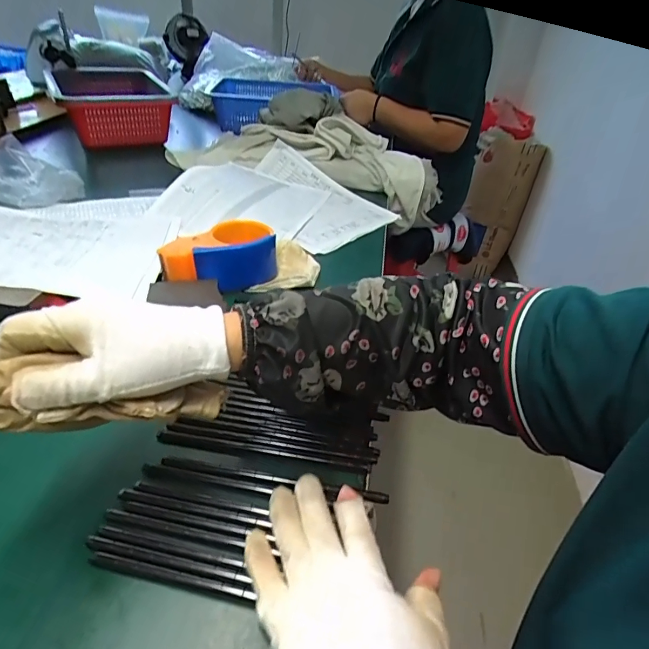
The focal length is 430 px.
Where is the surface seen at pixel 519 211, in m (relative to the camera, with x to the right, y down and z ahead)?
(1.108, -0.642, 2.461)

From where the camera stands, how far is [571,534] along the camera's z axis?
0.224m

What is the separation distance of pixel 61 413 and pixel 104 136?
910 mm

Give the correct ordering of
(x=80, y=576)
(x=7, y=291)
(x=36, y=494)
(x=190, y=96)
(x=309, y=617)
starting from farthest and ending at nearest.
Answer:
(x=190, y=96) → (x=7, y=291) → (x=36, y=494) → (x=80, y=576) → (x=309, y=617)

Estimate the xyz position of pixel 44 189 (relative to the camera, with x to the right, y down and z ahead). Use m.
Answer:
(-0.451, -0.218, 0.699)

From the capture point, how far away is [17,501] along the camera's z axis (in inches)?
12.02

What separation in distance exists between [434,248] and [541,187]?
1382 millimetres

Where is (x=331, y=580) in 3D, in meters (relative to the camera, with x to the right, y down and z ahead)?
(0.004, 0.147, 0.249)

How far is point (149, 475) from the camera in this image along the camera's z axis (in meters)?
0.326

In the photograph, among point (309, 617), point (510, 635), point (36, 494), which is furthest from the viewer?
point (510, 635)

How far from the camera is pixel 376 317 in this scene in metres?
0.285

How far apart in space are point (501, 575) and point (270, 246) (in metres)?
0.554

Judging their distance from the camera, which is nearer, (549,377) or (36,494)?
(549,377)

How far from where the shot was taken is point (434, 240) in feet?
4.957

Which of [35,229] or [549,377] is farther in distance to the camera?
[35,229]

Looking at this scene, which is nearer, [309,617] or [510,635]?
[309,617]

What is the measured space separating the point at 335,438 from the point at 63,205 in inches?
23.97

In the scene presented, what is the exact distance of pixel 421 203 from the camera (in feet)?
2.907

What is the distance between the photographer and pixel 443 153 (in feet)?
4.207

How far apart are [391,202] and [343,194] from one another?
0.351 ft

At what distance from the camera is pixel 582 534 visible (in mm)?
217

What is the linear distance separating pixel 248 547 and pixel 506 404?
7.62 inches

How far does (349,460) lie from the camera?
0.349 metres
